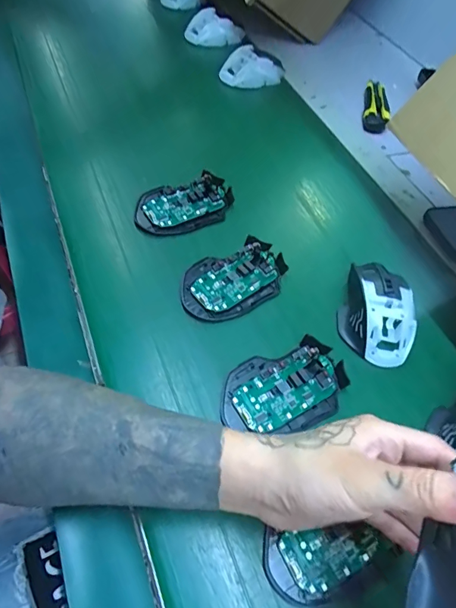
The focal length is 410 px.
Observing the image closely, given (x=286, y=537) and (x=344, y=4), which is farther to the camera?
(x=344, y=4)

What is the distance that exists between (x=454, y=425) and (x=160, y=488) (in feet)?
0.80

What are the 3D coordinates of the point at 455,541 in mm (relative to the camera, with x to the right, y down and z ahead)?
(108, 112, 194)

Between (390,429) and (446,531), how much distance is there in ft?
0.20

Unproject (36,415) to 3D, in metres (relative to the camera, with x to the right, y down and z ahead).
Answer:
(-0.119, 0.069, 0.254)

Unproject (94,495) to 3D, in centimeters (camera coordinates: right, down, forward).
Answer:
(-8.5, 12.2, 26.0)

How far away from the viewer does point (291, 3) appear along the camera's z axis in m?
0.68

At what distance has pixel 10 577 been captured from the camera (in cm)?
37.9

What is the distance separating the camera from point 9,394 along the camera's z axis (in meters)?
0.26

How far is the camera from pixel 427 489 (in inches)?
7.55

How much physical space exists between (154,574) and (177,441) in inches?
4.33

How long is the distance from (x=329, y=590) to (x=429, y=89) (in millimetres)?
473

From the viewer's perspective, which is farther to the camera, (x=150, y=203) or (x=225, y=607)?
(x=150, y=203)

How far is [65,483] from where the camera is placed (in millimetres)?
252

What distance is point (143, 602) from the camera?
274mm

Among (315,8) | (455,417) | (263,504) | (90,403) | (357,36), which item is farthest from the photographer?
(357,36)

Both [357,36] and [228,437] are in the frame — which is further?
[357,36]

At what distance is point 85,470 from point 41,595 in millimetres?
224

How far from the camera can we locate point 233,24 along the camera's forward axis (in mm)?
735

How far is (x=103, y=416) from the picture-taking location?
0.26 meters

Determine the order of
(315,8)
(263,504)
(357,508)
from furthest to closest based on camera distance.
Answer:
(315,8), (263,504), (357,508)

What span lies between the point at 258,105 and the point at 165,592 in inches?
28.98

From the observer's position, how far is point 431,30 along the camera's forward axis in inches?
32.48
